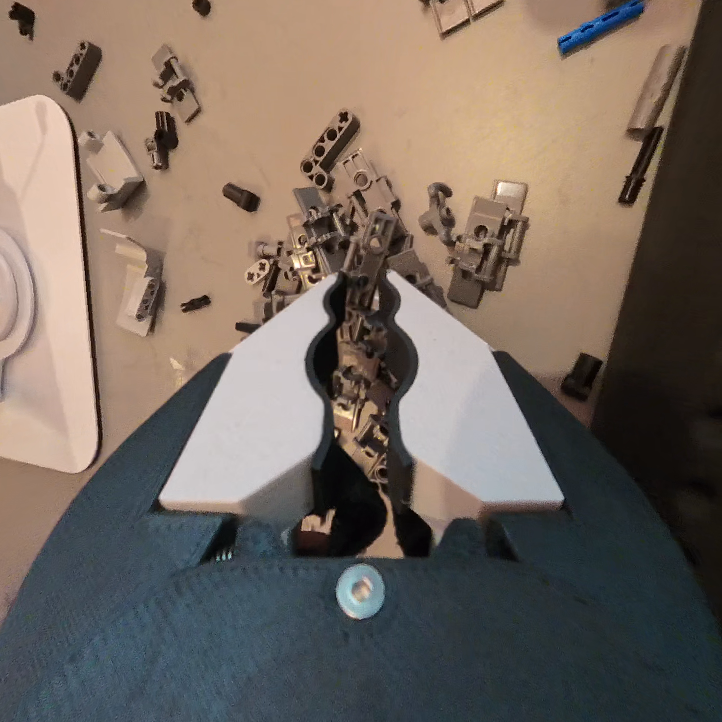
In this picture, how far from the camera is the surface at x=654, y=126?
11.6 centimetres
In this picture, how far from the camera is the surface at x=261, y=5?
15.7 centimetres
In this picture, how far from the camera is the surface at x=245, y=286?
18.9 centimetres
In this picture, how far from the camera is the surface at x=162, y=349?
21.7 centimetres
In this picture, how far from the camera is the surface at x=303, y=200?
15.0 centimetres
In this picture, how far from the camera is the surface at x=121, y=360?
23.0 centimetres
